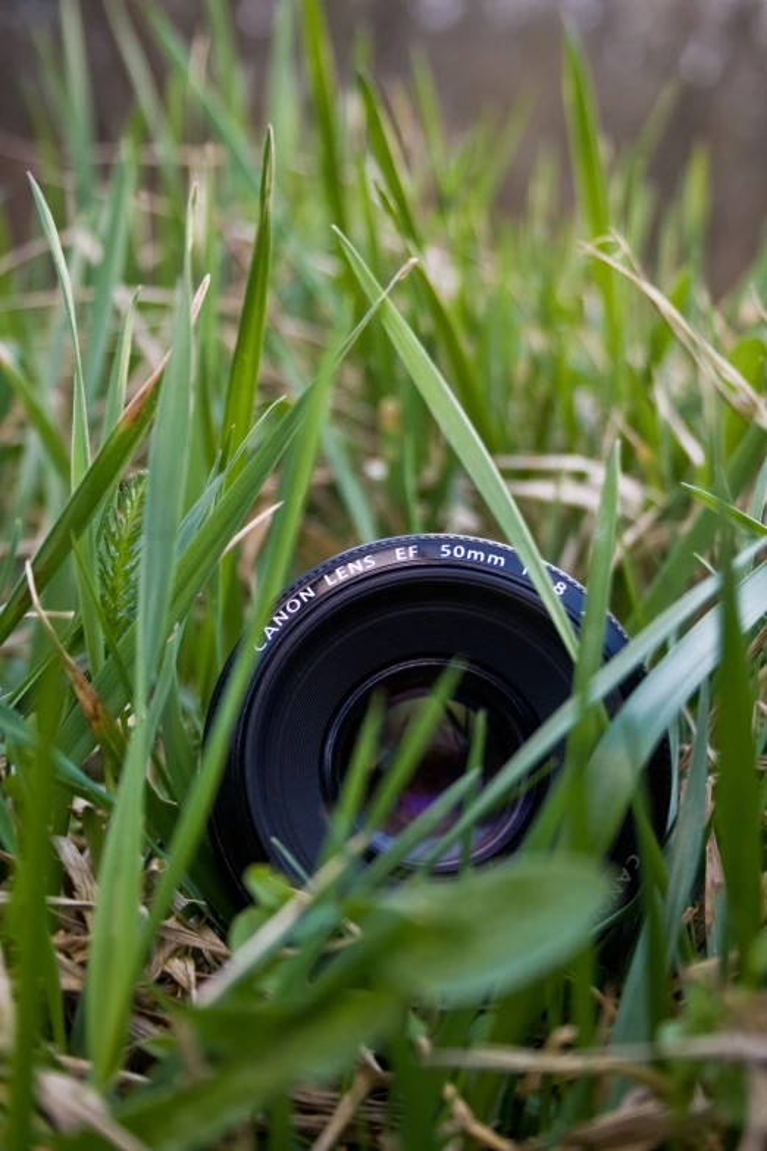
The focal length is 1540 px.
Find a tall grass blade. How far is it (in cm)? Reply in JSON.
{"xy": [463, 441], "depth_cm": 22.0}
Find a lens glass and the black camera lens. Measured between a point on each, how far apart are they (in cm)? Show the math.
Lens glass: at (438, 757), depth ~ 26.1 cm
Black camera lens: at (403, 663), depth ~ 25.1 cm
Gap in the image plane ~ 1.8 cm
Depth gap = 26.1 - 25.1 = 1.0 cm
Distance = sqrt(gap in the image plane**2 + depth gap**2) = sqrt(1.8**2 + 1.0**2) = 2.1 cm
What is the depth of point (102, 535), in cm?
22.2
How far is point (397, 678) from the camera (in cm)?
25.2
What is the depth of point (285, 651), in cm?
24.1
